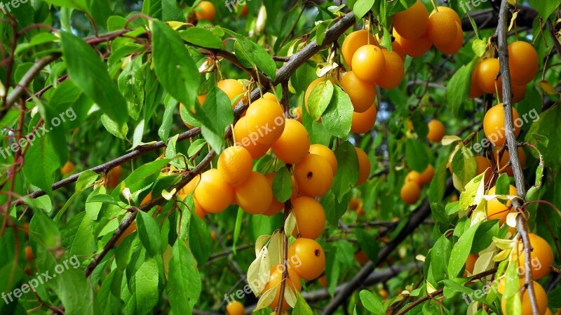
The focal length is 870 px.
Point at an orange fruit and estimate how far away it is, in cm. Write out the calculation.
Location: (536, 257)
Edge pixels: (535, 279), (537, 235)
Apparent size = √((537 − 535)² + (279 − 235)²) = 44 px
Physical size ≈ 2.9 cm
Distance = focal length × physical size ÷ apparent size = 870 × 2.9 ÷ 44 = 57.3 cm
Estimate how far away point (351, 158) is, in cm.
70.9
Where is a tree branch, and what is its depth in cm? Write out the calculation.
Location: (117, 161)
Edge pixels: (16, 203), (200, 129)
Apparent size = √((200 − 16)² + (203 − 129)²) = 198 px
Physical size ≈ 15.4 cm
Distance = focal length × physical size ÷ apparent size = 870 × 15.4 ÷ 198 = 67.7 cm
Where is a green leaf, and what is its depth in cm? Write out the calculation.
Location: (93, 77)
Edge pixels: (62, 32), (124, 122)
Apparent size = √((124 − 62)² + (122 − 32)²) = 109 px
Physical size ≈ 6.2 cm
Distance = focal length × physical size ÷ apparent size = 870 × 6.2 ÷ 109 = 49.5 cm
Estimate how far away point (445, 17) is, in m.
0.70
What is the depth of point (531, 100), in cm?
79.1
